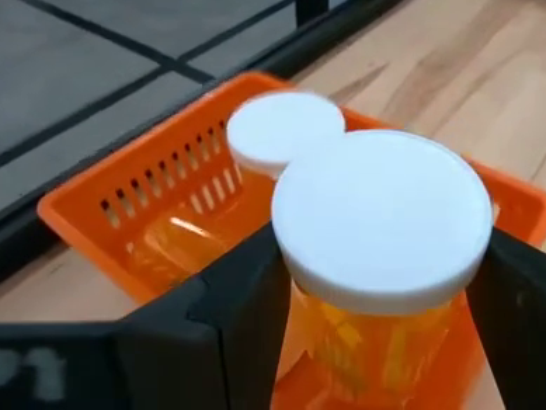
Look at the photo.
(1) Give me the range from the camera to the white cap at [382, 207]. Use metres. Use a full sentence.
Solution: The distance between the lens and the white cap at [382, 207] is 0.091 metres.
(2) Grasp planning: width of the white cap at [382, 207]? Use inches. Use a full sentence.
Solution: The real-world width of the white cap at [382, 207] is close to 1.7 inches.
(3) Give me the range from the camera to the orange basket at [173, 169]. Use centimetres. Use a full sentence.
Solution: The distance between the lens and the orange basket at [173, 169] is 19.4 centimetres.
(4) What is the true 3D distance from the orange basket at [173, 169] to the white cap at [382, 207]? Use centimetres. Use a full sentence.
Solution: Measured in 3D, the distance from the orange basket at [173, 169] to the white cap at [382, 207] is 13.0 centimetres.
